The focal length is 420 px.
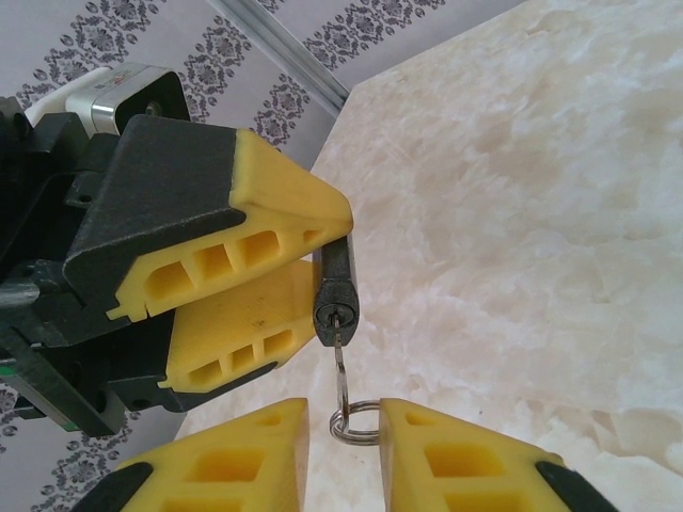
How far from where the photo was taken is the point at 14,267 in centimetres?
8.7

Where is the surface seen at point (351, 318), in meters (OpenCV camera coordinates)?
(0.003, 0.017, 0.123)

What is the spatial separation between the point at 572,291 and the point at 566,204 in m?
0.07

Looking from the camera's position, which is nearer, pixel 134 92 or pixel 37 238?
pixel 37 238

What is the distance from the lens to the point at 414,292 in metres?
0.38

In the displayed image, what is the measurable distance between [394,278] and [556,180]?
0.16 meters

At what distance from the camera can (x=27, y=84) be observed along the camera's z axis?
1.742 feet

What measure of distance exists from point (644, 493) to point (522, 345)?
100mm

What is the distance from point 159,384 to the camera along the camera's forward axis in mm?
125

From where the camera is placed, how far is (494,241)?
1.106 ft

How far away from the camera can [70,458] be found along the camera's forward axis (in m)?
0.57

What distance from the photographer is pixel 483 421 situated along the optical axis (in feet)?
0.89

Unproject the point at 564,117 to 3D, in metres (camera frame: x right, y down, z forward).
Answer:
(0.185, -0.119, 0.347)

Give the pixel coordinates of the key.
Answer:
(338, 357)

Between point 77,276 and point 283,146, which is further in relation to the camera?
point 283,146

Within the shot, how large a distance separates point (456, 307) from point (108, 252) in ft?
0.94

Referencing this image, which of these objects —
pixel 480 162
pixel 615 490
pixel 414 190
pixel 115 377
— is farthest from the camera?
pixel 414 190

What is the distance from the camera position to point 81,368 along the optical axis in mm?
114

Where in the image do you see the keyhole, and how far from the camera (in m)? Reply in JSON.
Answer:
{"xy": [336, 312], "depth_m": 0.120}
